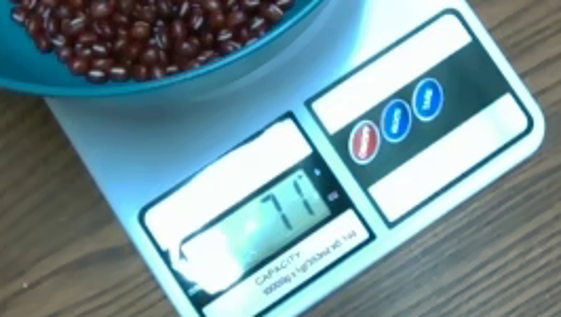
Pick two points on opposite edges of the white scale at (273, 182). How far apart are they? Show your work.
True size: about 15.1 cm
Opposite edges: (131, 236), (474, 15)
Apparent size = sqrt((474 - 131)^2 + (236 - 15)^2) = 408 px
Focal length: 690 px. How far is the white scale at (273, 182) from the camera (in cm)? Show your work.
Distance from the camera = focal length * true size / apparent size = 690 * 15.1 / 408 = 25.5 cm
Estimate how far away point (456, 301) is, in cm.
25.8
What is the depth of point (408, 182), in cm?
25.1
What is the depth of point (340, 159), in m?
0.251
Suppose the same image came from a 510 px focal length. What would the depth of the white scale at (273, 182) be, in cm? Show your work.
Distance from the camera = focal length * true size / apparent size = 510 * 15.1 / 408 = 18.9 cm
